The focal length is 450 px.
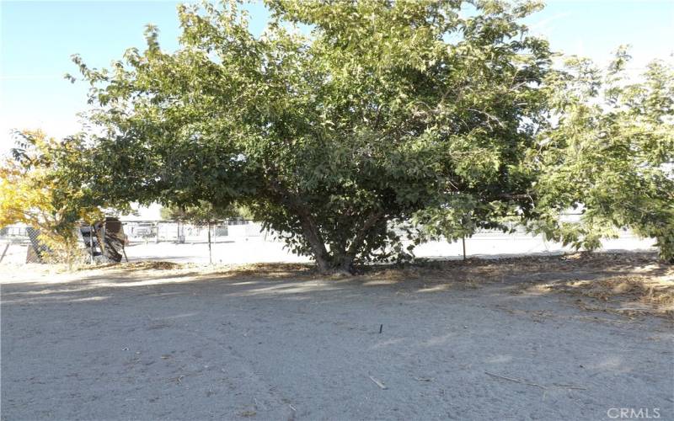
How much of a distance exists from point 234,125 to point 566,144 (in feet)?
18.8

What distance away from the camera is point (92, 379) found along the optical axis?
3850mm

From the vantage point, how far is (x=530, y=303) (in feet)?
24.3

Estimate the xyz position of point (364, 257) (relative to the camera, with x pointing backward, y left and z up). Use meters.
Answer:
(-11.84, -0.72, -1.22)

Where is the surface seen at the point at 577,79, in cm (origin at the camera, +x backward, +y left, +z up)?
(-735, -390, 213)

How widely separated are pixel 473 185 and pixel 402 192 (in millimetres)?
1439

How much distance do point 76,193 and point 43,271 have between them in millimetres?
4169

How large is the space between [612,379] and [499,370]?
91cm

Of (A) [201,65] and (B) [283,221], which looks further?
(B) [283,221]

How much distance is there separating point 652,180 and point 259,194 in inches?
298

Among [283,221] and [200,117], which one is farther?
[283,221]

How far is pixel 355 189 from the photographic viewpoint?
9750 millimetres

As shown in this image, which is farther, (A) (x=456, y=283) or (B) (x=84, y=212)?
(B) (x=84, y=212)

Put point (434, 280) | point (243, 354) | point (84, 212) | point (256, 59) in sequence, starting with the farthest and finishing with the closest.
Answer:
point (84, 212) → point (434, 280) → point (256, 59) → point (243, 354)

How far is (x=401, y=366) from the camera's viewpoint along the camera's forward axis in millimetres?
4184

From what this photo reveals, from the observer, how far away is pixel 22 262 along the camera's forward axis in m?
16.2

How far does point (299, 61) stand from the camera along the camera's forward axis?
9.23 meters

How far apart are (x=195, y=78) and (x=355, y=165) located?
11.0 ft

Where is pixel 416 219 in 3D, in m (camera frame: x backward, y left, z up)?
(-7.38, -1.30, -0.14)

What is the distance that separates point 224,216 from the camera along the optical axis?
51.1ft

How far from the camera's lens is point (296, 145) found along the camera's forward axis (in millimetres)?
8461

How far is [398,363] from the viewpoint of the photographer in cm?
429

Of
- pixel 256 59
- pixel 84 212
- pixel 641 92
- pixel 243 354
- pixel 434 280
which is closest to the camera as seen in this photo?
pixel 243 354
